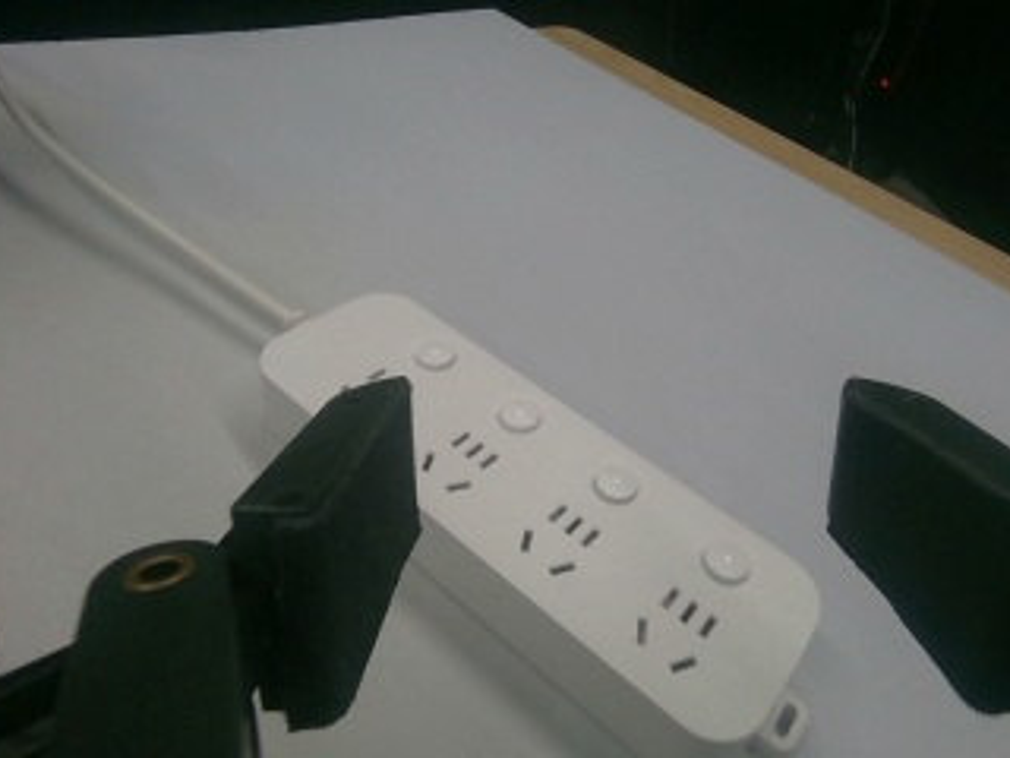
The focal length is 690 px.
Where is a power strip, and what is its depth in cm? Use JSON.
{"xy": [645, 598], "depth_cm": 19.4}
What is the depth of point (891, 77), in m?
1.939
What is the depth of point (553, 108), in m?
0.531
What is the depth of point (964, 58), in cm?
176.2
